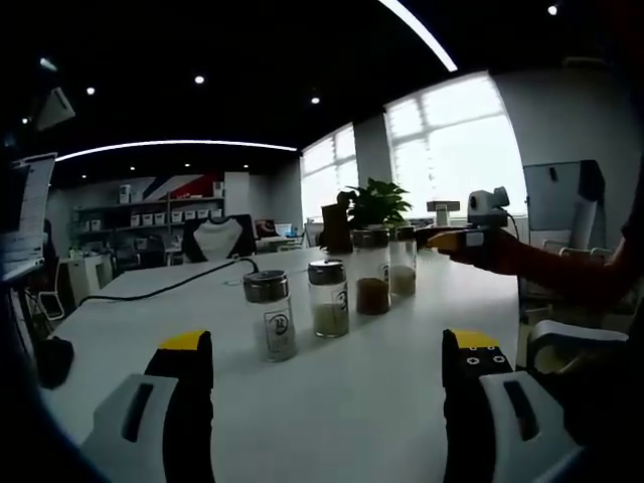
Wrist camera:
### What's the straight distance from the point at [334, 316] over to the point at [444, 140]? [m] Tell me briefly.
Close to 2.631 metres.

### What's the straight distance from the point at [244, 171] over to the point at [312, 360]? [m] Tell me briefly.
Close to 5.669 metres.

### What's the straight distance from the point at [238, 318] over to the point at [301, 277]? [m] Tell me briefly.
Close to 0.280 metres.

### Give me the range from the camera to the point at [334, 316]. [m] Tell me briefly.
0.228 metres, roughly.

